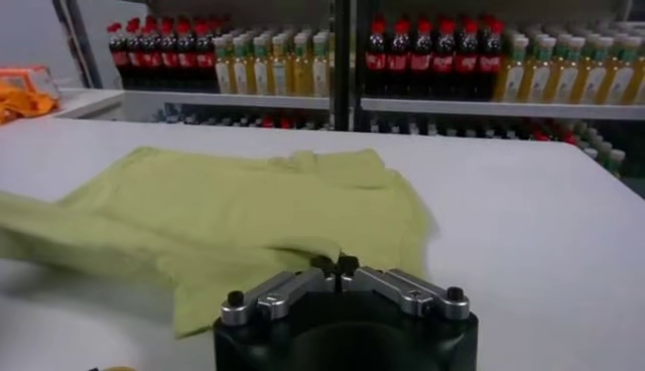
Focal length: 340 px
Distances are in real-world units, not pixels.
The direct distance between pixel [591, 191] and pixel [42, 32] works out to 254.9 cm.
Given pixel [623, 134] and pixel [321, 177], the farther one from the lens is pixel [623, 134].
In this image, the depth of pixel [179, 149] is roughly 63.3 cm.
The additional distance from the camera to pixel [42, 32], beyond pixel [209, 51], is 66.4 cm.
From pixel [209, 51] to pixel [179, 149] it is 70.6 cm.
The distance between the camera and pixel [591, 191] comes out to 48.4 cm.
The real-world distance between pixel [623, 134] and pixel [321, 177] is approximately 121.1 cm.
